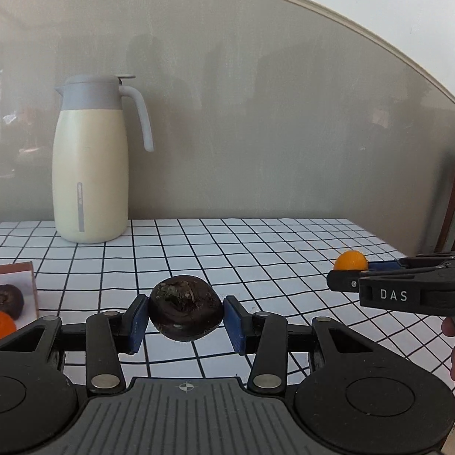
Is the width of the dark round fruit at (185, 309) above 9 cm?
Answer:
no
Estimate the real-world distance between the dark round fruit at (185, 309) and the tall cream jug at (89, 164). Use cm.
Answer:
32.2 cm
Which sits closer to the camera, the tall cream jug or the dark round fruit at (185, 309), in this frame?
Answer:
the dark round fruit
